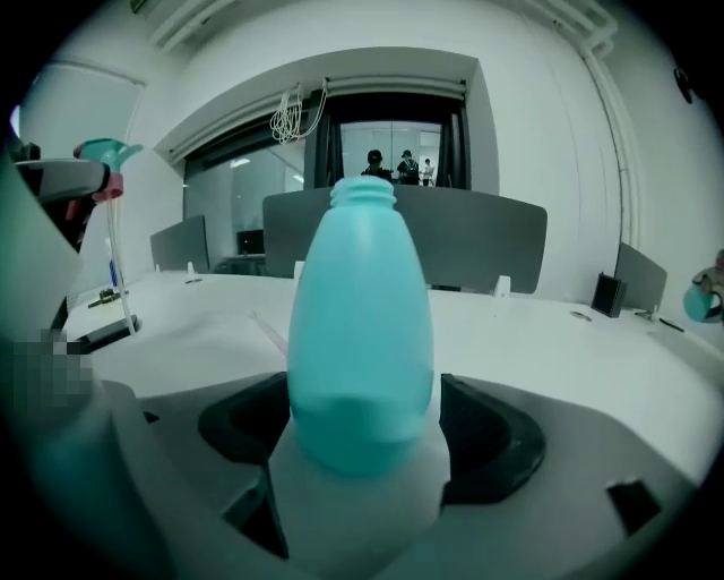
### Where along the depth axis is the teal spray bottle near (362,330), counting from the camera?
56 millimeters, roughly.

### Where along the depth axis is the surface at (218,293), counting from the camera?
352 millimeters, roughly.

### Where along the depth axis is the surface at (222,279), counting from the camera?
496 millimeters, roughly.

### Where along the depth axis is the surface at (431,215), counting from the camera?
358 millimeters, roughly.

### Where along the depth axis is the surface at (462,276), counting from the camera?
387 millimeters, roughly.

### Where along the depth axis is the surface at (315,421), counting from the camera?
60 millimeters, roughly.

